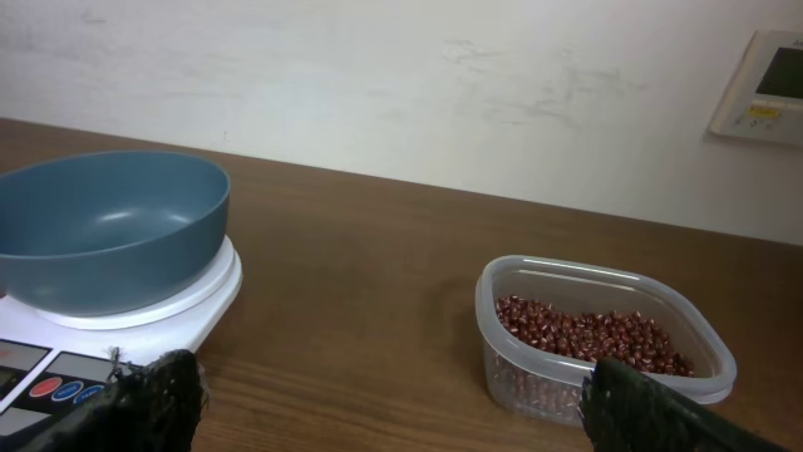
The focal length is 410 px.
**When the gripper slides sideways to push the red round button @ (48, 384), which side of the gripper leads, right or left, from the camera's view?**
left

**Would cropping away the right half of the photo leave the part of the scale @ (57, 345) in it?**
yes

**If the bowl @ (113, 215) were pushed sideways toward the image's middle, would it go right or left?**
right

**Would a gripper entering from the right border of the photo reach the scale @ (57, 345) sooner than one entering from the left border?**
no

